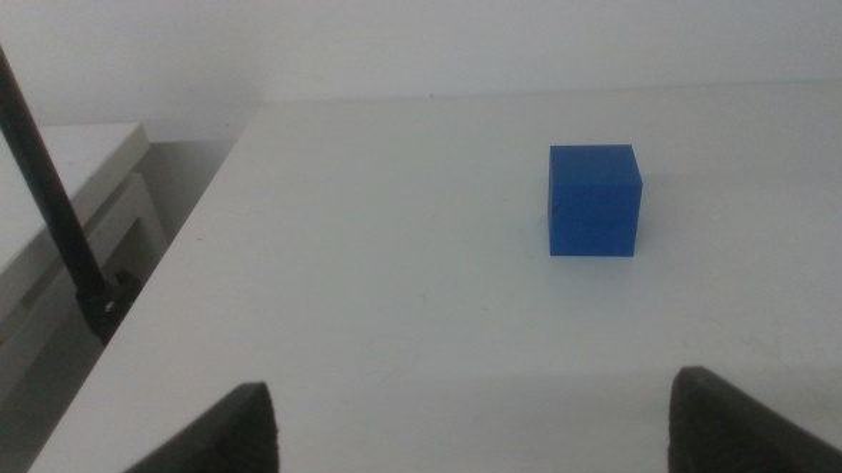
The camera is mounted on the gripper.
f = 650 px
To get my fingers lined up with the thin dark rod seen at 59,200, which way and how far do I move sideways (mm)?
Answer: Left: 249 millimeters.
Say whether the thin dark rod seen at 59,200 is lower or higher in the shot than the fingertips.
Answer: Higher.
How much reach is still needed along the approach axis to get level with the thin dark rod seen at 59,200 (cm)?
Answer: Around 28.7 centimeters.
